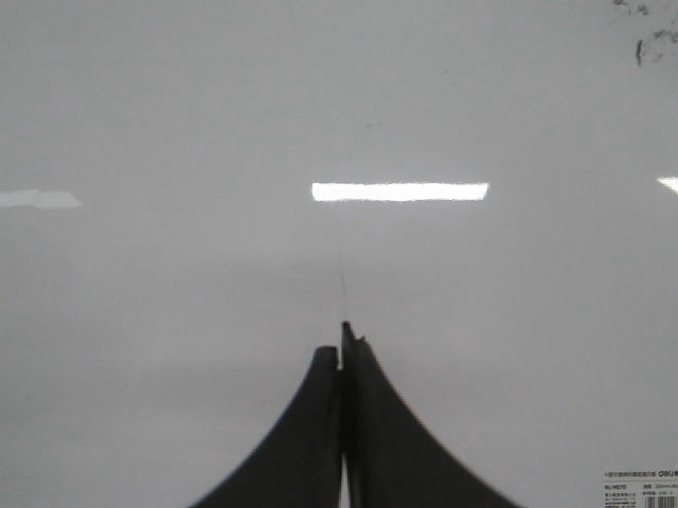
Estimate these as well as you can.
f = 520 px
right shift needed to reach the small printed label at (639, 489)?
yes
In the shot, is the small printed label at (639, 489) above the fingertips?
no
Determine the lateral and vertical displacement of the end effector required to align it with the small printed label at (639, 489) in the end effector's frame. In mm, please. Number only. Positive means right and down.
[179, 181]
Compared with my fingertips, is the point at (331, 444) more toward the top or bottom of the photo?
bottom
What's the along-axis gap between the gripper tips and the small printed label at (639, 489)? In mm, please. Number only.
148
